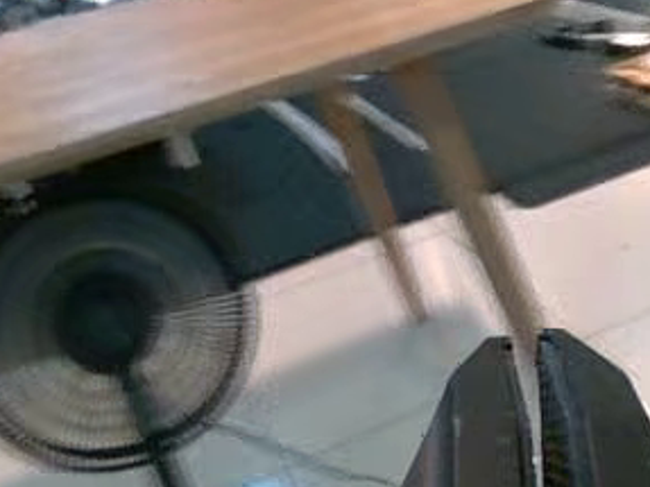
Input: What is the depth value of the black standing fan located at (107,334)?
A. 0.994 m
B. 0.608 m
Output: A
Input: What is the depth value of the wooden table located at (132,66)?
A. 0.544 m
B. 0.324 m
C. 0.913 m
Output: C
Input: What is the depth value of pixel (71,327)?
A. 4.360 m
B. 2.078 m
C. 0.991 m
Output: C
